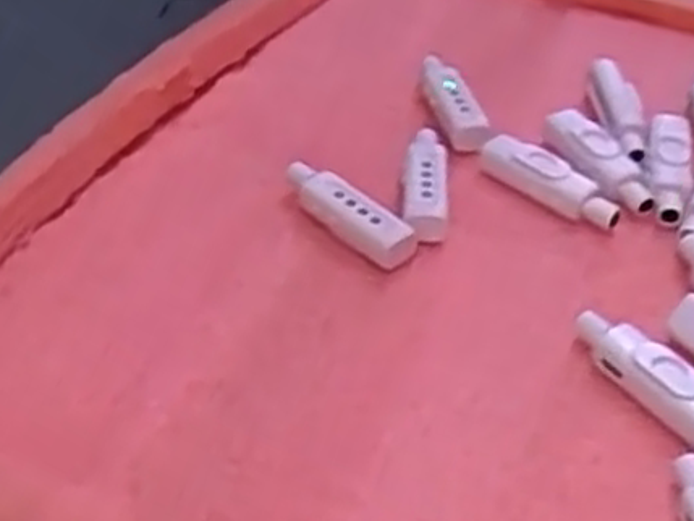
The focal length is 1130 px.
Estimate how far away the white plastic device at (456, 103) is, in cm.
44.5
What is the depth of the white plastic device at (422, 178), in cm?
40.6
